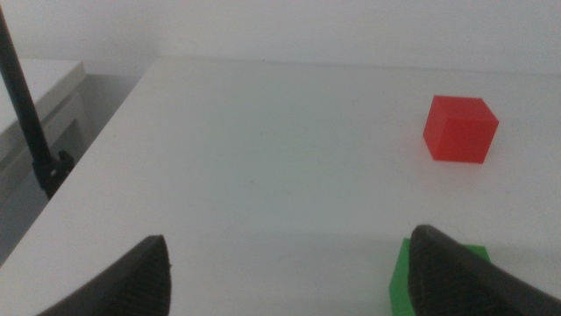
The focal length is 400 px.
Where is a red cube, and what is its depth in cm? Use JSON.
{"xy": [460, 129], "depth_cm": 39.8}
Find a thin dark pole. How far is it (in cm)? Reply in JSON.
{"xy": [25, 114], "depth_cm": 42.8}
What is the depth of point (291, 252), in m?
0.31
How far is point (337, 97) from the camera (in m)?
0.55
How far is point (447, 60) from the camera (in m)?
0.60
